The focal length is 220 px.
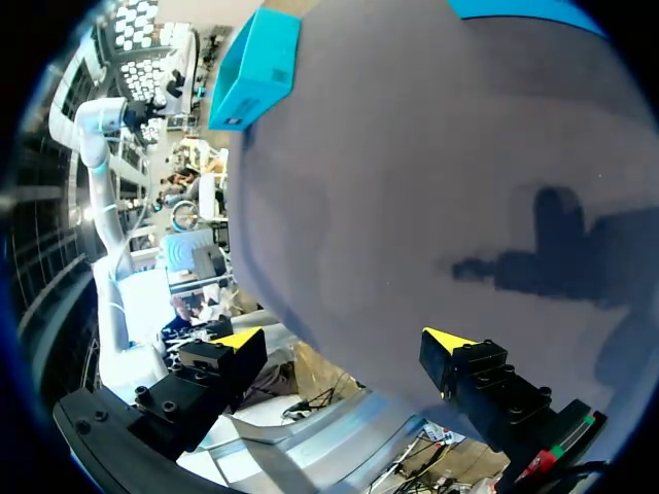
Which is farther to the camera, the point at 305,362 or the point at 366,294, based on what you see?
the point at 305,362

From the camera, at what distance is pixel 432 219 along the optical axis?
9.67 inches

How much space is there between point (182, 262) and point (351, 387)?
2890mm

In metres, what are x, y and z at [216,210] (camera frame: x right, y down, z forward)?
(-1.236, -0.413, 1.814)

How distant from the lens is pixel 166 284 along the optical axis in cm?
143.5

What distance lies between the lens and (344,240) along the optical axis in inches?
14.28

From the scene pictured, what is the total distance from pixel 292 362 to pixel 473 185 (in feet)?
9.92

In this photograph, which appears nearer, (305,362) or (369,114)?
(369,114)

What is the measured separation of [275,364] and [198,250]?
6.388 ft

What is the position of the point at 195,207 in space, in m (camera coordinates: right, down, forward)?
(-2.252, -0.690, 2.661)

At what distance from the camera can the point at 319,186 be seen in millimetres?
386

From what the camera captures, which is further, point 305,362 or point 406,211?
point 305,362

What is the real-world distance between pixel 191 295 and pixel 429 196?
560.3 cm

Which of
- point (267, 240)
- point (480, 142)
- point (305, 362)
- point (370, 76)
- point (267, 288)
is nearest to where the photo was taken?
point (480, 142)

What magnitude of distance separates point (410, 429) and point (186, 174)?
5.67 metres

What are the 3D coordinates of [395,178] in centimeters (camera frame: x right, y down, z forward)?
(6.9, -10.0, 27.2)

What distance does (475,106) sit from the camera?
17.1 cm

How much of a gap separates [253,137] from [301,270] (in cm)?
46.8

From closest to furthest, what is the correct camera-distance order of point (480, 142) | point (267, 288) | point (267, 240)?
point (480, 142), point (267, 240), point (267, 288)

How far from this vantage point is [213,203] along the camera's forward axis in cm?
169.5

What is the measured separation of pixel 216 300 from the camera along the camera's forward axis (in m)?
3.89

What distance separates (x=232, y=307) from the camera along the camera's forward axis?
158.57 inches

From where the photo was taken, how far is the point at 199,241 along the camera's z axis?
2766mm
